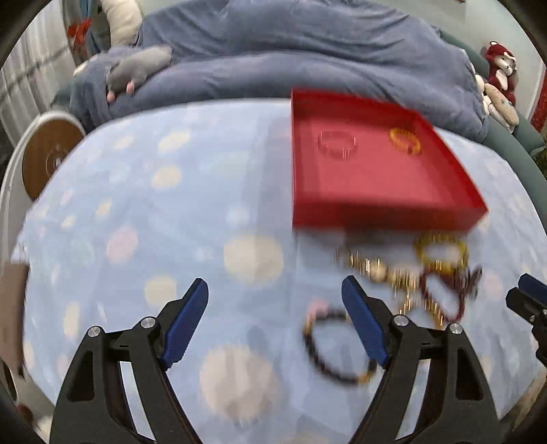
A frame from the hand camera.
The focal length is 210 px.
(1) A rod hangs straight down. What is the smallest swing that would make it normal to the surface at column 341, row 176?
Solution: 1°
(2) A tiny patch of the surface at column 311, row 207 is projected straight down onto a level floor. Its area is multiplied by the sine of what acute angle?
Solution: 3°
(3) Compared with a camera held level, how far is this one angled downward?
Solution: 55°
